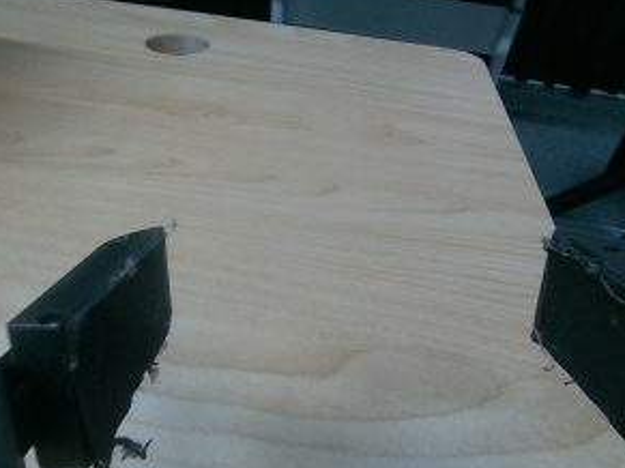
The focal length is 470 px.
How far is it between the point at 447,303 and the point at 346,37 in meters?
0.31

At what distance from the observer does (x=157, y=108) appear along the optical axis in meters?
0.28

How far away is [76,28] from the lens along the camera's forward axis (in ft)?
1.22

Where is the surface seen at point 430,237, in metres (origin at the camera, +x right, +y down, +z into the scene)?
(0.053, 0.001, 0.213)

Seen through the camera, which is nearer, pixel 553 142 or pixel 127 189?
pixel 127 189

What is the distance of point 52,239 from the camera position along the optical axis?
7.32 inches

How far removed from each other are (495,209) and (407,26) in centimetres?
135.1

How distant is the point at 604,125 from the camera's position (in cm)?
179.3

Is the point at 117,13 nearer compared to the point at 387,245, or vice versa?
the point at 387,245

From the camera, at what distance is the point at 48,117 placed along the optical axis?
0.849 ft

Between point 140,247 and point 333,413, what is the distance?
0.280 ft

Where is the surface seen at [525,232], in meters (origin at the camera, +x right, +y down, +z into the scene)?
(0.101, 0.000, 0.224)

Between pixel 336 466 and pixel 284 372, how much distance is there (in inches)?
1.30

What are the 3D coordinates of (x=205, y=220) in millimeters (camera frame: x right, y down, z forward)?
(-47, -6, 205)

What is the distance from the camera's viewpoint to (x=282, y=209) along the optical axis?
216 mm

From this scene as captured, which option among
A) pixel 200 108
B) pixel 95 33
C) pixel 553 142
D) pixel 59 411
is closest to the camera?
pixel 59 411

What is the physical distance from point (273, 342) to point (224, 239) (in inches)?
2.22

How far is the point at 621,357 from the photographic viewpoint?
76 millimetres

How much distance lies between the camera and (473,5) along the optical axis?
1.38 meters

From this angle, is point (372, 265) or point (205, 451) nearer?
point (205, 451)

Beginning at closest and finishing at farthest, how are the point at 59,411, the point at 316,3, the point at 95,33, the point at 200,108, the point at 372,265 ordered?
1. the point at 59,411
2. the point at 372,265
3. the point at 200,108
4. the point at 95,33
5. the point at 316,3

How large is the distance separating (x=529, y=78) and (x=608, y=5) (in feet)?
1.14

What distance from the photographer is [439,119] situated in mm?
309
